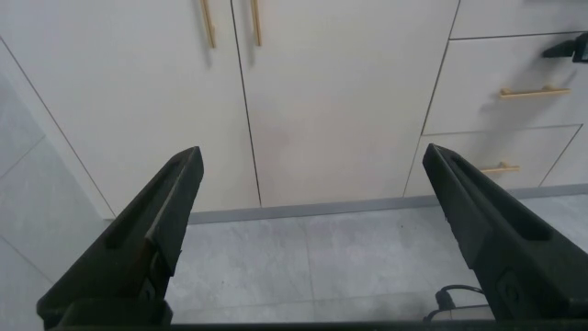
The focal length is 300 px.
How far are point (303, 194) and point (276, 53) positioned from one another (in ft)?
1.265

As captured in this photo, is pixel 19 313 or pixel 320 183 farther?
pixel 320 183

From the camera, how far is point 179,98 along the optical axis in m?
0.585

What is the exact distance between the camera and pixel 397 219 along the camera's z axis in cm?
91.3

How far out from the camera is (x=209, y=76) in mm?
562

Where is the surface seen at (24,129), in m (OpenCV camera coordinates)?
(-0.520, -0.074, 0.560)

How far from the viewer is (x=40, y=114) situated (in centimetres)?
57.8

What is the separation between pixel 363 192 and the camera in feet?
2.680

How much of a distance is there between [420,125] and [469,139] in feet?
0.494

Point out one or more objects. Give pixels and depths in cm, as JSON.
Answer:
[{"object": "pale cabinet doors", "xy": [340, 101], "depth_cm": 62.2}, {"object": "grey floor", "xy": [303, 262], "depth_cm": 80.9}]

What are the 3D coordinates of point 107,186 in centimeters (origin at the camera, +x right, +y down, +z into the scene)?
(-45.7, 4.5, 71.7)

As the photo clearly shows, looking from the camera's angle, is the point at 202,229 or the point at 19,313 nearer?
the point at 19,313

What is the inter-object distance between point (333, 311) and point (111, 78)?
27.03 inches

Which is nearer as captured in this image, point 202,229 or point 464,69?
point 464,69

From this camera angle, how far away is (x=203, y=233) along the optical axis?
89.6cm

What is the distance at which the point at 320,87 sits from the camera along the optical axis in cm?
59.6

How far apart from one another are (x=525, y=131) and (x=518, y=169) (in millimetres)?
139

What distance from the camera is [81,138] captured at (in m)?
0.622
